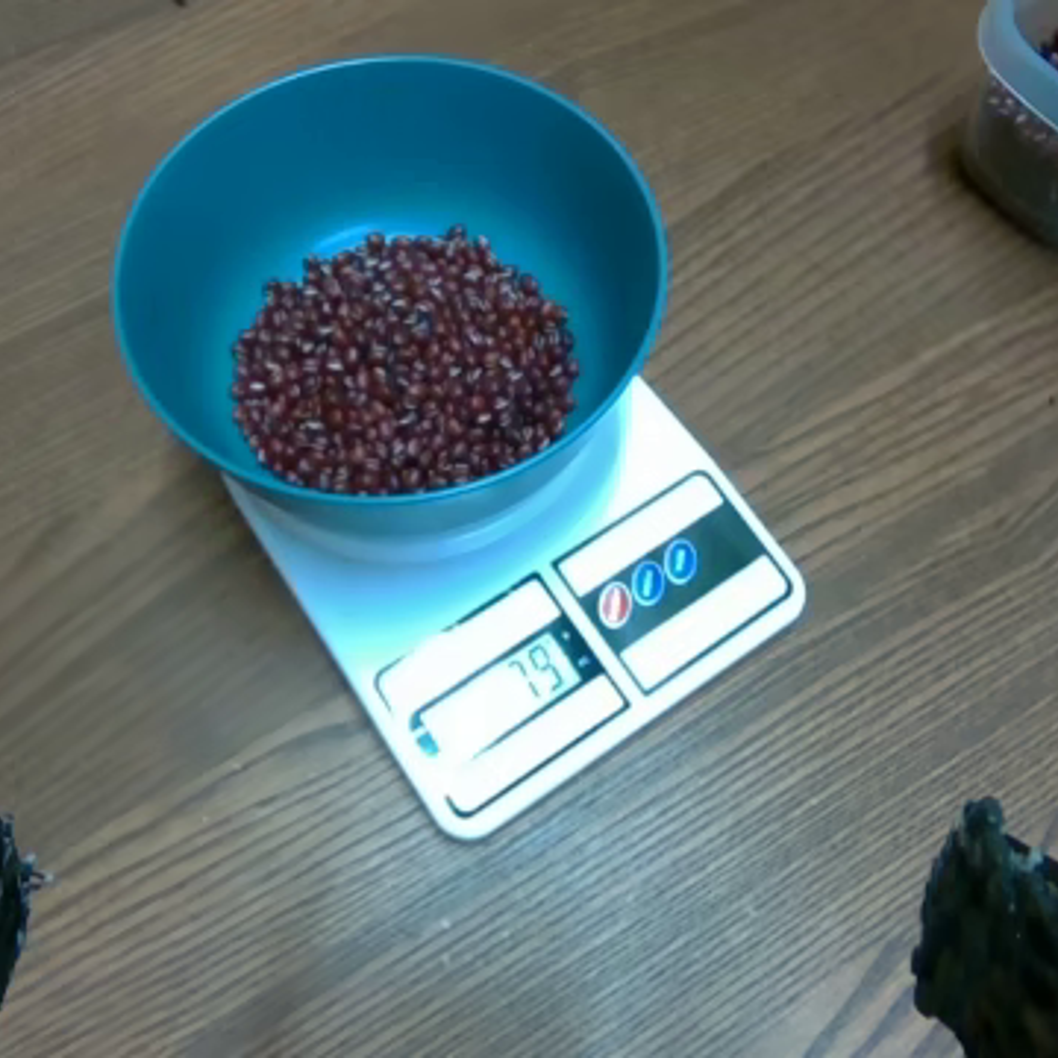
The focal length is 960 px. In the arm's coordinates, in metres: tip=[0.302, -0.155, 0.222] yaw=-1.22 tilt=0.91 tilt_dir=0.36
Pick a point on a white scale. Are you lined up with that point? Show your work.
White scale: at (527, 633)
Spot straight below the gripper: (488, 956)
Gap right in the picture ≈ 0.012 m
Gap up in the picture ≈ 0.101 m
Picture right, in the arm's axes = (cos(yaw), sin(yaw)) = (cos(-1.22), sin(-1.22)) = (0.344, -0.939)
Picture up, in the arm's axes = (-sin(yaw), cos(yaw)) = (0.939, 0.344)
Move = gap right · picture right + gap up · picture up = 0.012 · (0.344, -0.939) + 0.101 · (0.939, 0.344) = (0.099, 0.023) m
New position = tip + move = (0.302, -0.155) + (0.099, 0.023) = (0.401, -0.132) m
Length of the move = √(0.099² + 0.023²) = 0.102 m
Lined up (within 0.02 m)? 0.102 ≥ 0.02, so no
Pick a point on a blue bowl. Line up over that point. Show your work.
Blue bowl: at (404, 145)
Spot straight below the gripper: (488, 956)
Gap right in the picture ≈ -0.034 m
Gap up in the picture ≈ 0.266 m
Picture right, in the arm's axes = (cos(yaw), sin(yaw)) = (cos(-1.22), sin(-1.22)) = (0.344, -0.939)
Picture up, in the arm's axes = (-sin(yaw), cos(yaw)) = (0.939, 0.344)
Move = gap right · picture right + gap up · picture up = -0.034 · (0.344, -0.939) + 0.266 · (0.939, 0.344) = (0.238, 0.123) m
New position = tip + move = (0.302, -0.155) + (0.238, 0.123) = (0.540, -0.032) m
Length of the move = √(0.238² + 0.123²) = 0.268 m
Lined up already (within 0.02 m)? 0.268 ≥ 0.02, so no
